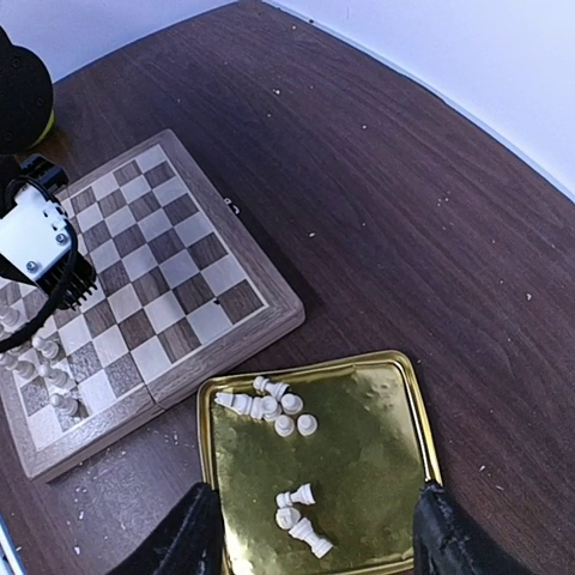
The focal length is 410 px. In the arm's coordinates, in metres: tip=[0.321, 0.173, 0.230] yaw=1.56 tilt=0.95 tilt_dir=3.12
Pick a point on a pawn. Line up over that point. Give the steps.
Pawn: pixel (66, 406)
Going straight down, the gripper lands at: (313, 503)
Error right in the image ≈ -0.204 m
Error up in the image ≈ 0.061 m
Image right, in the arm's axes = (cos(yaw), sin(yaw)) = (cos(1.56), sin(1.56)) = (0.011, 1.000)
Image up, in the arm's axes = (-sin(yaw), cos(yaw)) = (-1.000, 0.011)
Move = error right * image right + error up * image up = -0.204 * (0.011, 1.000) + 0.061 * (-1.000, 0.011) = (-0.063, -0.203) m
Target = tip + move = (0.321, 0.173) + (-0.063, -0.203) = (0.258, -0.030) m
Distance to move = sqrt((-0.063)^2 + (-0.203)^2) = 0.213 m
Already lined up (within 0.02 m)? 0.213 >= 0.02, so no
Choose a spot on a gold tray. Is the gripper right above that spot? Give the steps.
Gold tray: pixel (369, 458)
Going straight down, the gripper lands at: (313, 503)
Error right in the image ≈ 0.044 m
Error up in the image ≈ 0.035 m
Image right, in the arm's axes = (cos(yaw), sin(yaw)) = (cos(1.56), sin(1.56)) = (0.011, 1.000)
Image up, in the arm's axes = (-sin(yaw), cos(yaw)) = (-1.000, 0.011)
Move = error right * image right + error up * image up = 0.044 * (0.011, 1.000) + 0.035 * (-1.000, 0.011) = (-0.035, 0.044) m
Target = tip + move = (0.321, 0.173) + (-0.035, 0.044) = (0.286, 0.217) m
Distance to move = sqrt((-0.035)^2 + 0.044^2) = 0.056 m
Lined up (within 0.02 m)? 0.056 >= 0.02, so no
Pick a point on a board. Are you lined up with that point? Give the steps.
Board: pixel (188, 300)
Going straight down, the gripper lands at: (313, 503)
Error right in the image ≈ -0.105 m
Error up in the image ≈ 0.161 m
Image right, in the arm's axes = (cos(yaw), sin(yaw)) = (cos(1.56), sin(1.56)) = (0.011, 1.000)
Image up, in the arm's axes = (-sin(yaw), cos(yaw)) = (-1.000, 0.011)
Move = error right * image right + error up * image up = -0.105 * (0.011, 1.000) + 0.161 * (-1.000, 0.011) = (-0.162, -0.103) m
Target = tip + move = (0.321, 0.173) + (-0.162, -0.103) = (0.159, 0.070) m
Distance to move = sqrt((-0.162)^2 + (-0.103)^2) = 0.192 m
Lined up (within 0.02 m)? 0.192 >= 0.02, so no
